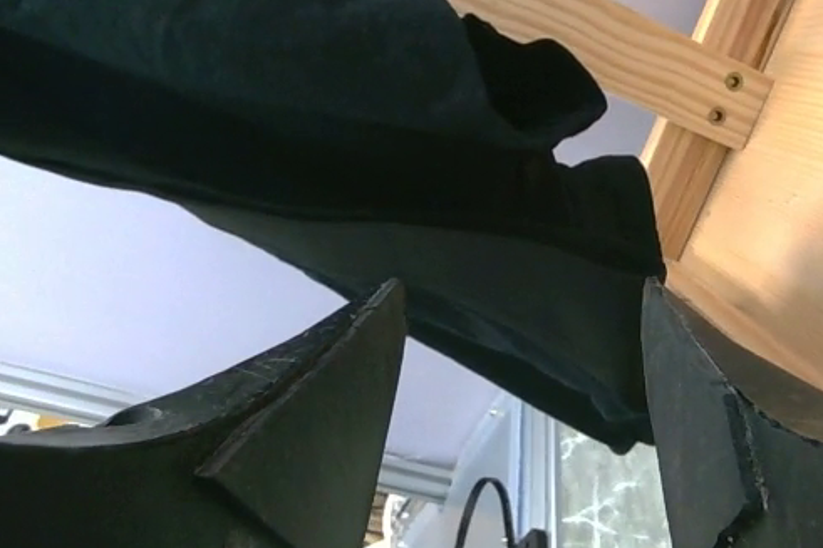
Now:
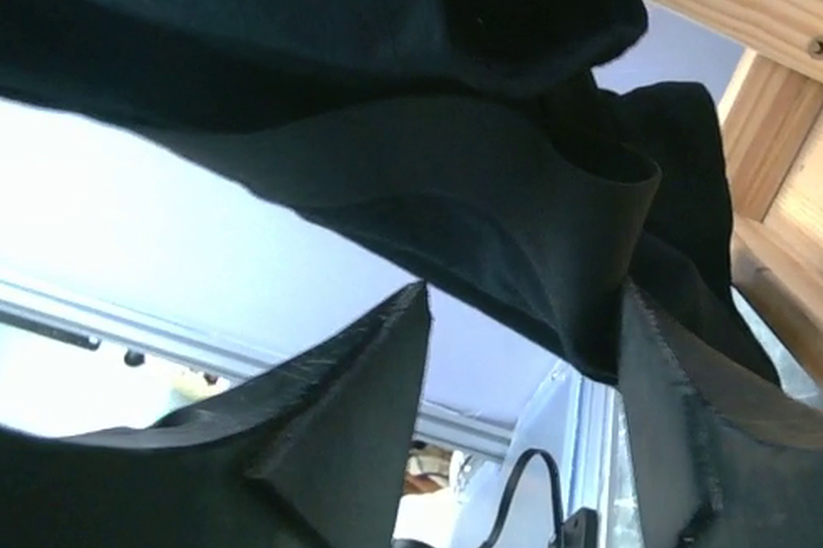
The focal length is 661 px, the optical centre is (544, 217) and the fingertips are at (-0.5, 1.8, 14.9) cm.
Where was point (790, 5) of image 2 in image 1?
[692, 83]
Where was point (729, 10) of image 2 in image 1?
[644, 87]
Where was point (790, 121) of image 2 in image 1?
[696, 176]
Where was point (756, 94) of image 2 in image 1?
[668, 154]
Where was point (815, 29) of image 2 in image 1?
[713, 101]
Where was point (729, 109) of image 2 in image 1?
[648, 168]
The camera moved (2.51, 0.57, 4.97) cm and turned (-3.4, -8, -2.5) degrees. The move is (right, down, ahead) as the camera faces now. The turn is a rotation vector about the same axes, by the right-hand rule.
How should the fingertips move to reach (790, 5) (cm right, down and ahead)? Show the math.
In image 1: (692, 83)
Lens distortion: small
With the camera's turn undone = (692, 83) rotated by (3.4, 8, 2.5) degrees = (803, 44)
Parallax in y = 44 - 5 = 39 px
Pixels from centre = 44 - 217 = -173 px
Depth = (focal length · move down - pixels from centre · move ahead) / parallax = (661 · 0.57 - (-173) · 4.97) / 39 = (376.77 - (-859.81)) / 39 = 1236.58 / 39 = 31.7 cm
Right of the camera = (x - centre x) · depth / focal length = (790 - 544) · 31.7 / 661 = 11.8 cm
Down from the camera = (y - centre y) · depth / focal length = (5 - 217) · 31.7 / 661 = -10.2 cm
From the fingertips = (right, down, depth) - fingertips = (11.8, -10.2, 31.7) - (-0.5, 1.8, 14.9) = (12.3, -12.0, 16.8) cm
Would the fingertips close on that exact spot? no
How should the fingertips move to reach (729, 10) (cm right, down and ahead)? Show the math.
In image 1: (644, 87)
Lens distortion: small
With the camera's turn undone = (644, 87) rotated by (3.4, 8, 2.5) degrees = (750, 48)
Parallax in y = 48 - 10 = 38 px
Pixels from centre = 48 - 217 = -169 px
Depth = (focal length · move down - pixels from centre · move ahead) / parallax = (661 · 0.57 - (-169) · 4.97) / 38 = (376.77 - (-839.93)) / 38 = 1216.7 / 38 = 32.0 cm
Right of the camera = (x - centre x) · depth / focal length = (729 - 544) · 32.0 / 661 = 9.0 cm
Down from the camera = (y - centre y) · depth / focal length = (10 - 217) · 32.0 / 661 = -10.0 cm
From the fingertips = (right, down, depth) - fingertips = (9.0, -10.0, 32.0) - (-0.5, 1.8, 14.9) = (9.5, -11.8, 17.1) cm
Would the fingertips close on that exact spot? no
